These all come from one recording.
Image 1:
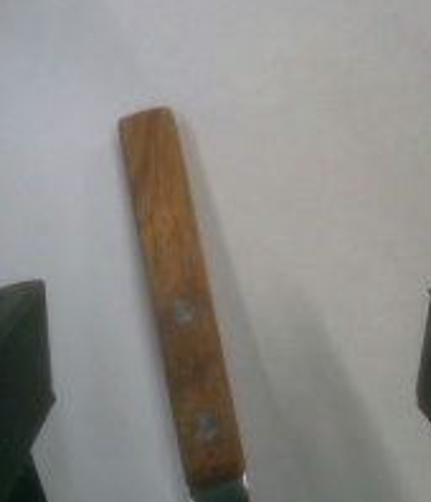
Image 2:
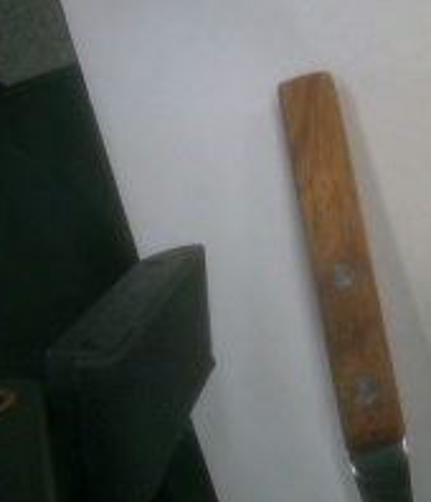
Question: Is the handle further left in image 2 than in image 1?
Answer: no

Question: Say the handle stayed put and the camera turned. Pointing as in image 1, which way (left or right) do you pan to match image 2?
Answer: left

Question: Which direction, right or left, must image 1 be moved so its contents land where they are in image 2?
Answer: right

